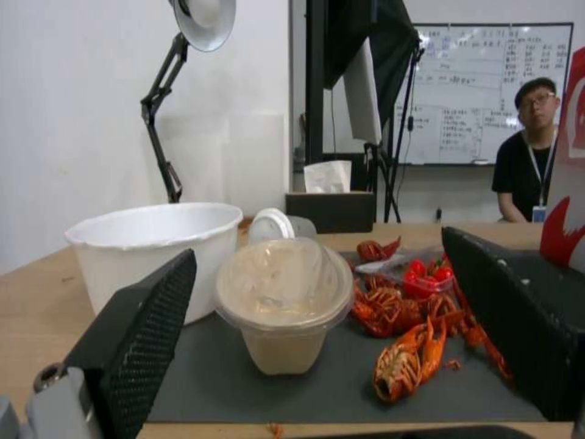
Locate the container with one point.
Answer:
(283,299)

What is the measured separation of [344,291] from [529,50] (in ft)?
10.335

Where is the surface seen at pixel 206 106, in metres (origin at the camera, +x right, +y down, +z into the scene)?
(-0.239, -0.242, 0.829)

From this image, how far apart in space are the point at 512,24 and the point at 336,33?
234.5 centimetres

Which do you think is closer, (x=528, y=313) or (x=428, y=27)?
(x=528, y=313)

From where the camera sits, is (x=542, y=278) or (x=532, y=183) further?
(x=532, y=183)

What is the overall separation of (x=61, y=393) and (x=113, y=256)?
303 mm

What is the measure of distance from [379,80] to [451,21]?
5.589ft

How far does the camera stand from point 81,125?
2.727 ft

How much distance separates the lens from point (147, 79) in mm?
811

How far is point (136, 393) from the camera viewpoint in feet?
0.255

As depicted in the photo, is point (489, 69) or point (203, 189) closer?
point (203, 189)

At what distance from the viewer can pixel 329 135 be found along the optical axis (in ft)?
9.511

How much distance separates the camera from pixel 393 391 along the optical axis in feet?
0.809

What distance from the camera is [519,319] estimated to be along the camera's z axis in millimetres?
81

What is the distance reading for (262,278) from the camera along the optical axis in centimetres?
36.7

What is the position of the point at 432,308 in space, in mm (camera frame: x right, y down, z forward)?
(174, 80, 363)

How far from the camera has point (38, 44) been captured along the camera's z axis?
31.65 inches
